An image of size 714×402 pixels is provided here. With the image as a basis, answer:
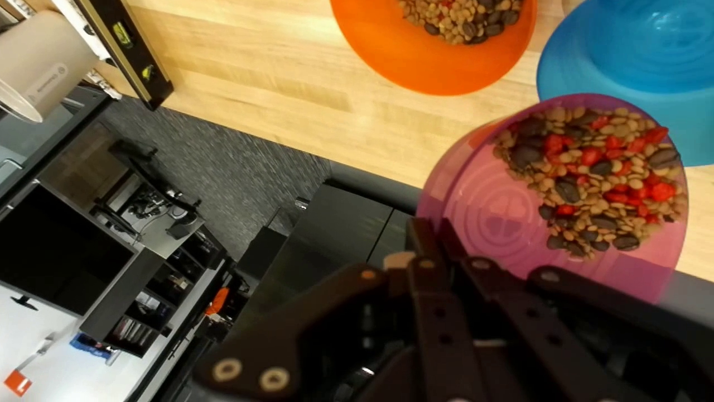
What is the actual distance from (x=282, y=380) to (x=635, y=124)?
192mm

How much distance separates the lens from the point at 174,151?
13.101 ft

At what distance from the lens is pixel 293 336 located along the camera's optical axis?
9.2 centimetres

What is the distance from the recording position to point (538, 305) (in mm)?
99

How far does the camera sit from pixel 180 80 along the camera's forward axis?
0.522 meters

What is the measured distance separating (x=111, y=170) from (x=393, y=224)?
369.0 centimetres

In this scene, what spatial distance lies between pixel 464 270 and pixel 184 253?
6.266m

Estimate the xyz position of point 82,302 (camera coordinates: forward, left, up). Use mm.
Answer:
(4594, 3088, -1146)

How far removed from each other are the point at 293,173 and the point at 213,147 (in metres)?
0.863

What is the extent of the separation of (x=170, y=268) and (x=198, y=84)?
5806 millimetres

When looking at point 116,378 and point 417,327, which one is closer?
point 417,327

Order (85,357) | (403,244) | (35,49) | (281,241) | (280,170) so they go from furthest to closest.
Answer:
(85,357) > (281,241) > (280,170) > (403,244) > (35,49)

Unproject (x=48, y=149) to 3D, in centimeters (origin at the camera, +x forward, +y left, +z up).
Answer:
(371.2, 280.4, 46.7)

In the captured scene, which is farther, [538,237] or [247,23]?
[247,23]

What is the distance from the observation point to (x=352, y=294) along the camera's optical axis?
0.358ft

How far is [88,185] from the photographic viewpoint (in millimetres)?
4421

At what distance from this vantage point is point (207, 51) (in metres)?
0.442

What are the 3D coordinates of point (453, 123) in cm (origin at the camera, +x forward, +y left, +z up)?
(35.4, -8.3, 6.7)

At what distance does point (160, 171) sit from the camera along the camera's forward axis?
4661 mm

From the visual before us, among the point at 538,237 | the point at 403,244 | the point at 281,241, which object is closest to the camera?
the point at 538,237

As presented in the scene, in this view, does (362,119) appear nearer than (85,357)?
Yes

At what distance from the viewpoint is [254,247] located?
3640mm

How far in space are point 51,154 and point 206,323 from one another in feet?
11.997
